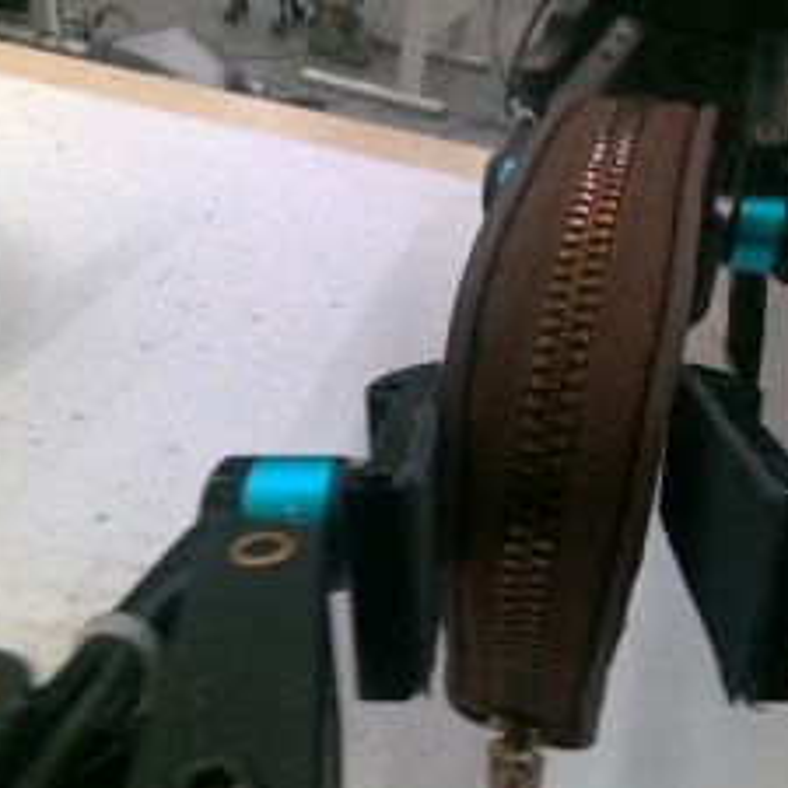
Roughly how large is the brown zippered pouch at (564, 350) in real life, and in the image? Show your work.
True span: about 9.4 cm
Edge pixels: (493, 725), (612, 99)
Span in the image = sqrt((612 - 493)^2 + (725 - 99)^2) = 637 px
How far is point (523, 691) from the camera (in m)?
0.106
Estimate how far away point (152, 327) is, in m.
0.276
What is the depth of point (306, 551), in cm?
7.4
